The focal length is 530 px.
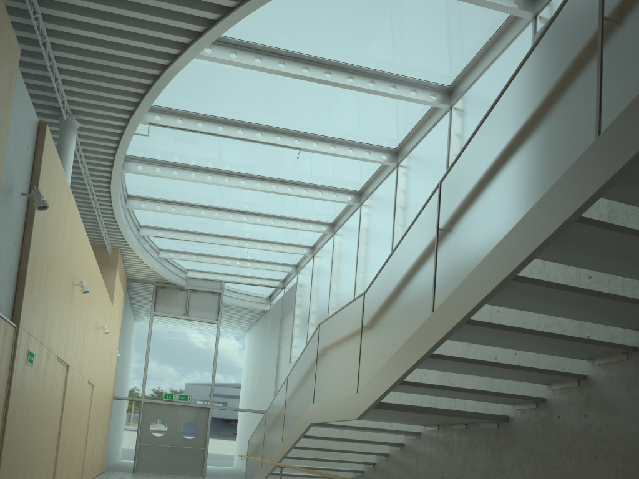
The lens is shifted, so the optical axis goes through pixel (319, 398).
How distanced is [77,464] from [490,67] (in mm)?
8994

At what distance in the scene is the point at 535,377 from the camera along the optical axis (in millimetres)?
4477

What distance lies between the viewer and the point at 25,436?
18.8 ft

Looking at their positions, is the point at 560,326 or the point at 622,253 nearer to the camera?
the point at 622,253

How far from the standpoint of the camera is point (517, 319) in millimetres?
5320

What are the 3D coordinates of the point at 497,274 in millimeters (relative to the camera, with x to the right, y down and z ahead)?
(1014, -705, 3029)

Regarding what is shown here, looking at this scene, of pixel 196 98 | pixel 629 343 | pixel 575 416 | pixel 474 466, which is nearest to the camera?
pixel 629 343

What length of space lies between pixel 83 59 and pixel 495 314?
541cm

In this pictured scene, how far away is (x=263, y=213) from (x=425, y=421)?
737 cm

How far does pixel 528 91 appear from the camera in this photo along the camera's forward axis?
2.95m

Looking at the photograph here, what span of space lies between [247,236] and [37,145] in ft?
26.3

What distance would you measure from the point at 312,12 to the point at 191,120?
2756 millimetres

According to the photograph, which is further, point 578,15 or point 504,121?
point 504,121

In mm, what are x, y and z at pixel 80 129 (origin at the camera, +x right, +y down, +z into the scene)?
(-3393, -3812, 7517)

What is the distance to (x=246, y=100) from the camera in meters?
7.51

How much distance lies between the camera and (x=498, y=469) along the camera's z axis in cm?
536

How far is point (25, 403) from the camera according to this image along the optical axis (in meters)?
5.62

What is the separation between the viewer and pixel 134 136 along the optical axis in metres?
8.54

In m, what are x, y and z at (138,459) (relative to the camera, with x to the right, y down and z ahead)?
(-5.28, 1.80, 15.44)

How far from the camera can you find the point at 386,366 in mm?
4418

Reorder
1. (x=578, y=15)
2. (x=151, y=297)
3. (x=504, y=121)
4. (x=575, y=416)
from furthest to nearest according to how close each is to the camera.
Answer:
(x=151, y=297) → (x=575, y=416) → (x=504, y=121) → (x=578, y=15)

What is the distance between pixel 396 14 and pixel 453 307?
14.5ft

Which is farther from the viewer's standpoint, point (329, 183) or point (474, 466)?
point (329, 183)
